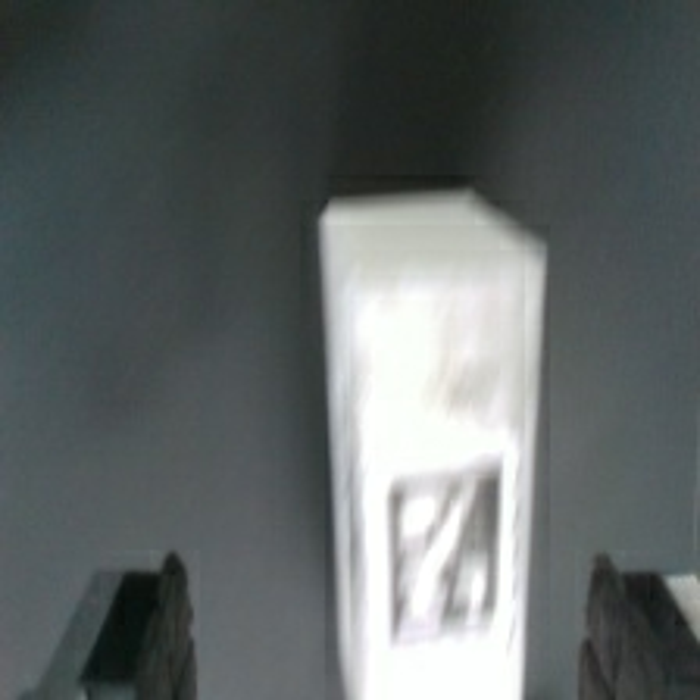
* **the spot at pixel x=304, y=310 camera range:** 0.106 m
* **the spot at pixel x=467, y=192 depth:** 0.109 m
* **range to the spot at pixel x=279, y=270:** 0.104 m
* **the spot at pixel x=35, y=467 depth (from camera):** 0.103 m
* **the spot at pixel x=304, y=310 to the spot at pixel x=610, y=254 straight line:** 0.071 m
